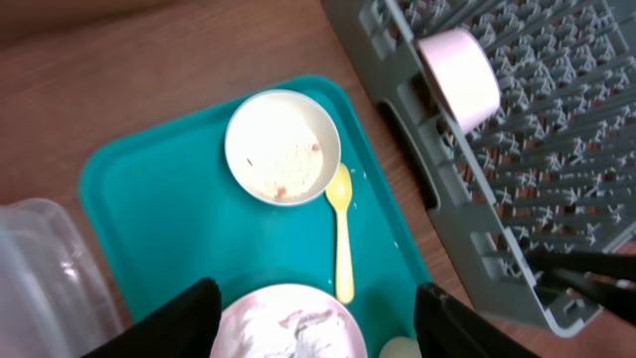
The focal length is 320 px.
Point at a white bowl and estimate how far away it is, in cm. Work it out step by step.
Pixel: (272, 102)
Endpoints: (282, 89), (282, 205)
Size in pixels = 205 - 89 = 116 px
Actual size ≈ 12.2 cm
Depth = focal length · actual size / size in pixels = 320 · 12.2 / 116 = 33.7 cm
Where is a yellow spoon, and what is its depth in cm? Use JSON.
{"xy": [339, 189], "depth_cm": 37.9}
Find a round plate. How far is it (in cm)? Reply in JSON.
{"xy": [288, 298], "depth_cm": 34.3}
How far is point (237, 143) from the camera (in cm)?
34.1
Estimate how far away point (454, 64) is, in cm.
30.8
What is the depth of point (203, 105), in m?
0.361
